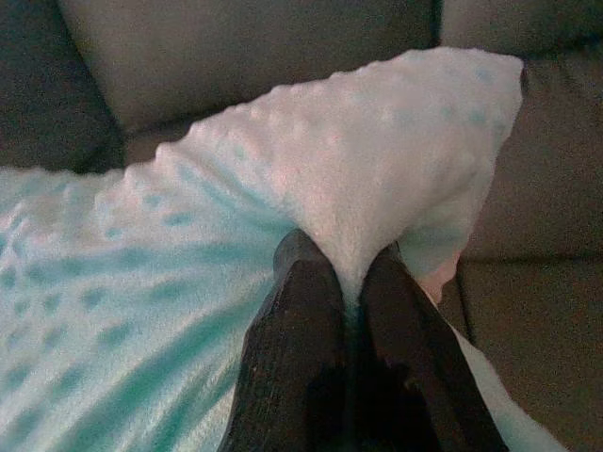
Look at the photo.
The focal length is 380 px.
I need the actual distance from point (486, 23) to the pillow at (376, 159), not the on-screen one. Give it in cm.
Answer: The pillow at (376, 159) lies at a distance from point (486, 23) of about 45.0 centimeters.
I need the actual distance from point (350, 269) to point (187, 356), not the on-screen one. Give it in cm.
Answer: Point (187, 356) lies at a distance from point (350, 269) of about 4.7 centimeters.
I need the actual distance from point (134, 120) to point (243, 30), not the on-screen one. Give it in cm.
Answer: Point (243, 30) lies at a distance from point (134, 120) of about 25.2 centimeters.
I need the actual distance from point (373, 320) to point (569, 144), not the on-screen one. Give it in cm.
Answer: Point (569, 144) lies at a distance from point (373, 320) of about 50.8 centimeters.
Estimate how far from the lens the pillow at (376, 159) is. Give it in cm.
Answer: From where the picture was taken, the pillow at (376, 159) is about 9.9 centimeters away.
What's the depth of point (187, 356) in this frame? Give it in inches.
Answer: Relative to the camera, point (187, 356) sits at a depth of 3.7 inches.
